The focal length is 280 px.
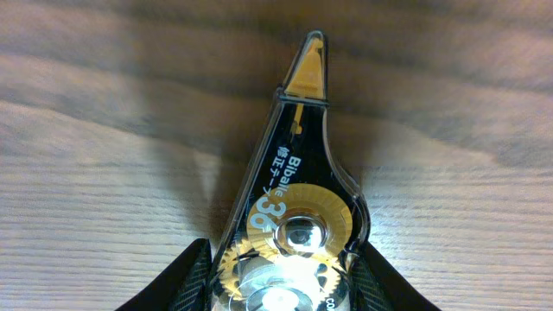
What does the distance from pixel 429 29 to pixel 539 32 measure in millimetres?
28

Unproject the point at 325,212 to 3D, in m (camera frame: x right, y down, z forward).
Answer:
(0.012, 0.015, 0.074)

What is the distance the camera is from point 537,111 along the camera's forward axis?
0.262 ft

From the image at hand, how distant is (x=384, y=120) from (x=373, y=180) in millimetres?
20

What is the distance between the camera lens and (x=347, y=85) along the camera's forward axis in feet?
0.25

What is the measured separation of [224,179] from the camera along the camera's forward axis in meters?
0.09

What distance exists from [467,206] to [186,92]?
0.10m

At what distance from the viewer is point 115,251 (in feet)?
0.34

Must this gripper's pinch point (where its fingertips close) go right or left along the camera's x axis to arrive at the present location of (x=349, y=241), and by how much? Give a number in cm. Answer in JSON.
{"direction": "right", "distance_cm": 2.0}

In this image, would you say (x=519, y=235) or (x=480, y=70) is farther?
(x=519, y=235)

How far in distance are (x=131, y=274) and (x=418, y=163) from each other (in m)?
0.11

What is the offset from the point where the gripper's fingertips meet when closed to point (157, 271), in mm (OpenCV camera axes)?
(-47, 12, 15)

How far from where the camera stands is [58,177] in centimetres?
9.1

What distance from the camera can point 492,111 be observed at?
8.0 centimetres

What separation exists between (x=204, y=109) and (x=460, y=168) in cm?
8.1

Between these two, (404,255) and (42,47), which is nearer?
(42,47)

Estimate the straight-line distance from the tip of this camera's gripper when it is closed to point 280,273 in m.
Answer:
0.02

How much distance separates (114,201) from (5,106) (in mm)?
40

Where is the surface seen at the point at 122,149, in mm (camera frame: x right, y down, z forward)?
(-48, -2, 86)

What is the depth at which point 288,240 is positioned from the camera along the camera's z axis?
0.07 m

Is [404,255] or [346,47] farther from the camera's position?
[404,255]

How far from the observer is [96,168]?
89 millimetres

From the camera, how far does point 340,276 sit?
80mm

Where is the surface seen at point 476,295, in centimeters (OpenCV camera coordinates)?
(8.2, 5.7, 11.5)
